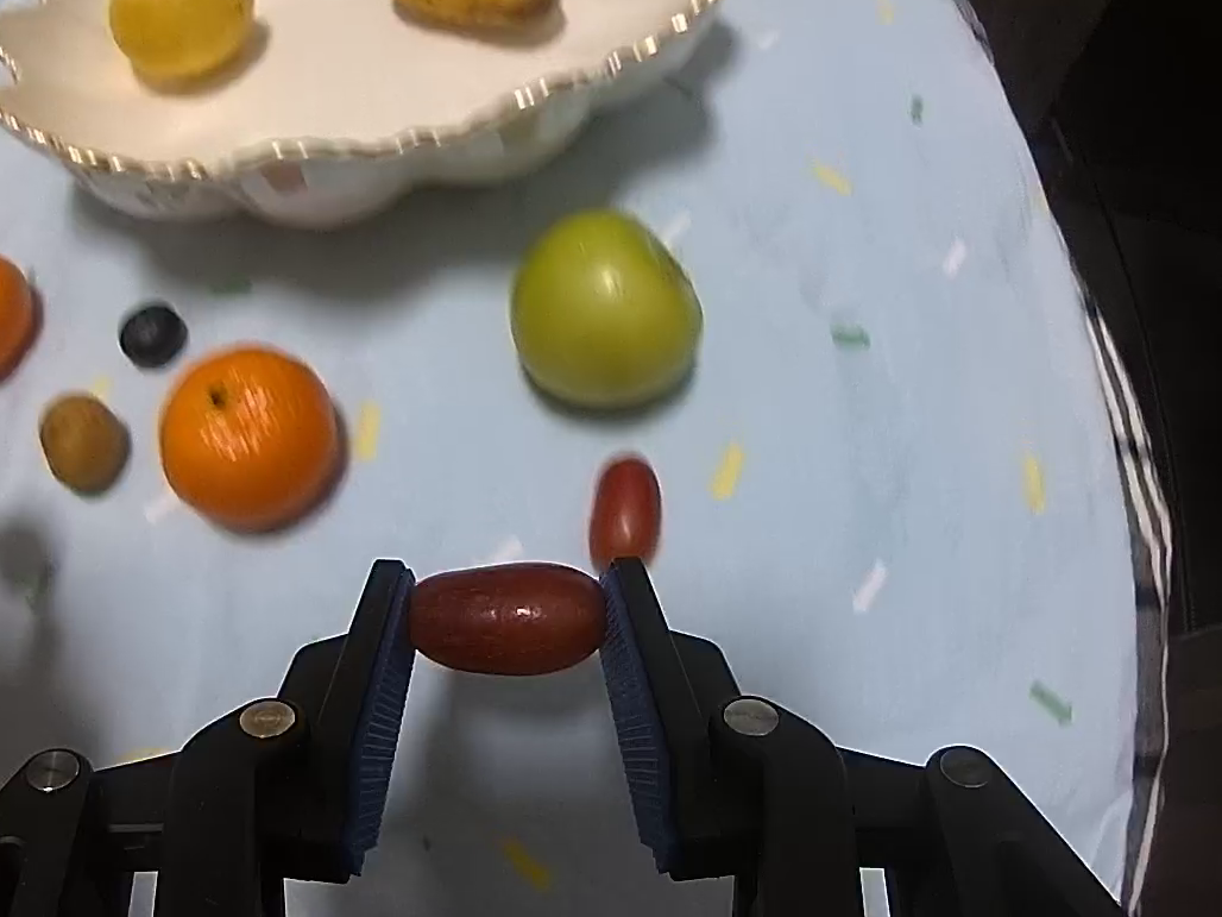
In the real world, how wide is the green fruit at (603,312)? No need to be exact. about 2 inches
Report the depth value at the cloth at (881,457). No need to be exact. about 7 inches
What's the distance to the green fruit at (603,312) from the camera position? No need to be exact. about 7 inches
